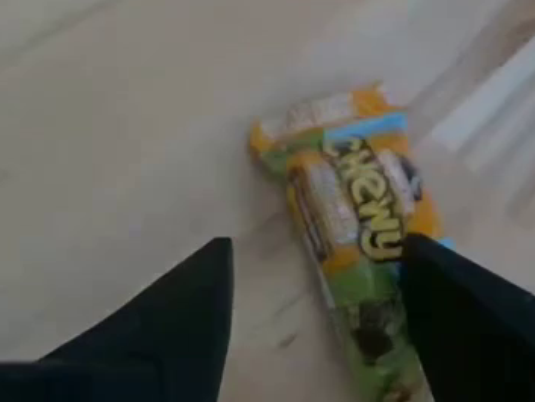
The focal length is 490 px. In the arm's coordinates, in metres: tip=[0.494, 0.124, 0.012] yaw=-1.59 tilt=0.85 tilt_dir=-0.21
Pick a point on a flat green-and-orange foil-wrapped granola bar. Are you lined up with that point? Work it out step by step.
Flat green-and-orange foil-wrapped granola bar: pixel (353, 238)
Where the gripper would land if lowered vertically: (314, 260)
Error right in the image ≈ 0.008 m
Error up in the image ≈ 0.004 m
Image right, in the arm's axes = (cos(yaw), sin(yaw)) = (cos(-1.59), sin(-1.59)) = (-0.019, -1.000)
Image up, in the arm's axes = (-sin(yaw), cos(yaw)) = (1.000, -0.019)
Move = error right × image right + error up × image up = 0.008 × (-0.019, -1.000) + 0.004 × (1.000, -0.019) = (0.004, -0.008) m
Goal = tip + move = (0.494, 0.124) + (0.004, -0.008) = (0.498, 0.116) m
Length of the move = √(0.004² + (-0.008)²) = 0.009 m
Lined up (within 0.02 m)? 0.009 < 0.02, so yes
